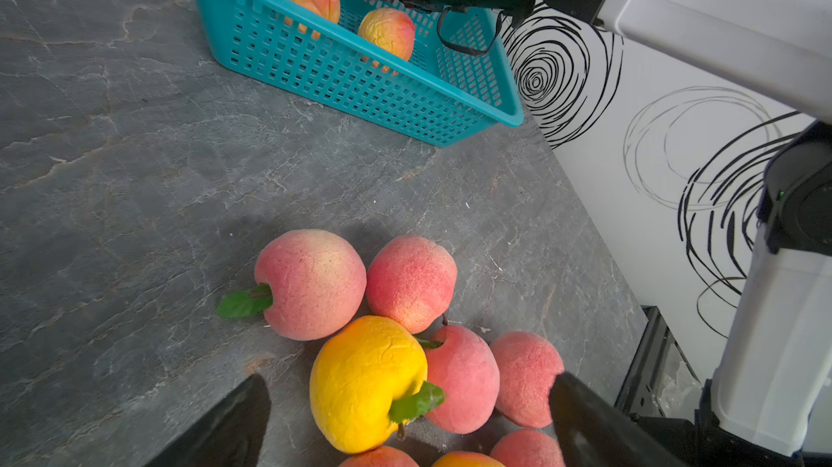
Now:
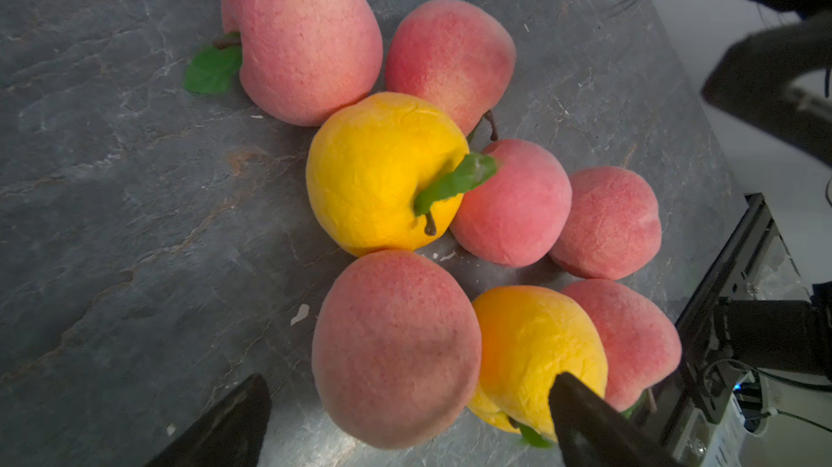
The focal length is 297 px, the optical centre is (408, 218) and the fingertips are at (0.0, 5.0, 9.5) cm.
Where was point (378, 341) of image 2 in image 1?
out of view
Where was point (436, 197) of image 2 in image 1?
[405, 415]
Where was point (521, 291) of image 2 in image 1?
[465, 463]
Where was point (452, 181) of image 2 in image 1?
[415, 405]
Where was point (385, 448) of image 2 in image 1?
out of view
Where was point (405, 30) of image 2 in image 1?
[381, 266]
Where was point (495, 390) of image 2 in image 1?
out of view
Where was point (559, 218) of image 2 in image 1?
[490, 402]
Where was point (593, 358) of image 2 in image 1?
out of view
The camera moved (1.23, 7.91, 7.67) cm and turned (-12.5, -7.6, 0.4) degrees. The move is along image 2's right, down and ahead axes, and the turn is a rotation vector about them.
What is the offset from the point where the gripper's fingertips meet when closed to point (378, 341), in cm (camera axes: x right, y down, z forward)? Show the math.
In image 1: out of view, so can't triangulate
Estimated depth ≈ 10.4 cm
Right of the camera ≈ -1.1 cm
Down from the camera ≈ 4.1 cm
From the fingertips = (right, down, depth) - fingertips = (-1.1, 4.1, 10.4) - (0.0, 5.0, 9.5) = (-1.1, -0.9, 0.9) cm
Would the fingertips close on that exact spot? maybe
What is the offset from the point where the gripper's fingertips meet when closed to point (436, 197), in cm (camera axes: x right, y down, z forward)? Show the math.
In image 1: (405, 415)
Lens distortion: small, but non-square pixels can throw off triangulation
Estimated depth ≈ 12.0 cm
Right of the camera = (x - centre x) · depth / focal length = (436 - 408) · 12.0 / 297 = 1.1 cm
Down from the camera = (y - centre y) · depth / focal length = (197 - 218) · 12.0 / 297 = -0.8 cm
From the fingertips = (right, down, depth) - fingertips = (1.1, -0.8, 12.0) - (0.0, 5.0, 9.5) = (1.1, -5.8, 2.5) cm
Would the fingertips close on that exact spot? no
